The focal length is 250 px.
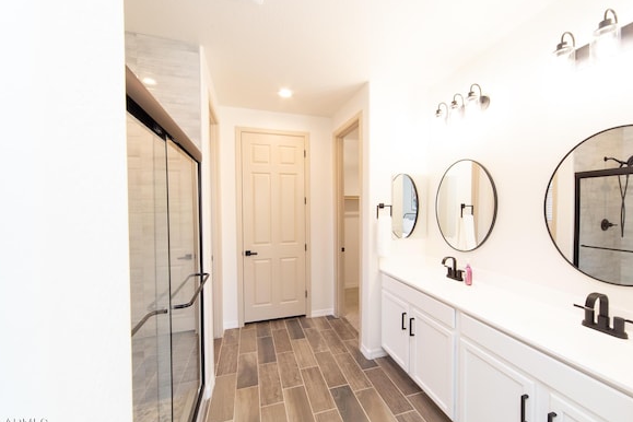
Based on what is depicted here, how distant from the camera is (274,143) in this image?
10.0 ft

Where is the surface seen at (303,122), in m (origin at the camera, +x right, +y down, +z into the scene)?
(-0.16, -1.10, 3.16)

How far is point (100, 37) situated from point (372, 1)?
152cm

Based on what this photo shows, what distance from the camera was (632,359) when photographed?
0.96m

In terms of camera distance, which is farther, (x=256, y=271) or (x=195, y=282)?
(x=256, y=271)

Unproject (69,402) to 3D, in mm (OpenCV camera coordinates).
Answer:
(-329, 256, 339)

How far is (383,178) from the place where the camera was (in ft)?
7.64

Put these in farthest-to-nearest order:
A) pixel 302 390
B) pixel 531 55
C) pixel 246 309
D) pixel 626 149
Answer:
1. pixel 246 309
2. pixel 302 390
3. pixel 531 55
4. pixel 626 149

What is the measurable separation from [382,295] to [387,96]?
72.5 inches

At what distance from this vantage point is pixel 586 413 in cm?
93

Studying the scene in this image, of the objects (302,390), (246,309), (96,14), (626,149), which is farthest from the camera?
(246,309)

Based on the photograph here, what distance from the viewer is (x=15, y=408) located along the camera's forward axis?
0.31 metres

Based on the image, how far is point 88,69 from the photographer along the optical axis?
1.20 feet

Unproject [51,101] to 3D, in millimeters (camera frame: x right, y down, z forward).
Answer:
(-343, -142, 333)

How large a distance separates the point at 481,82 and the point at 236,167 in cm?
247

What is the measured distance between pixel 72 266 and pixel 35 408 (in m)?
0.17

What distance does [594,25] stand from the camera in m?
1.29

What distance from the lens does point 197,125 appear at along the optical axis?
71.7 inches

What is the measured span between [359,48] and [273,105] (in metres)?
1.29

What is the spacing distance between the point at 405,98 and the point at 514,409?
2353mm

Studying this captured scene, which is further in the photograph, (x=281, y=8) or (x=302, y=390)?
(x=302, y=390)

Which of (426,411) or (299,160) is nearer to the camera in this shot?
(426,411)

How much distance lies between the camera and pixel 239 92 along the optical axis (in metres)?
2.52
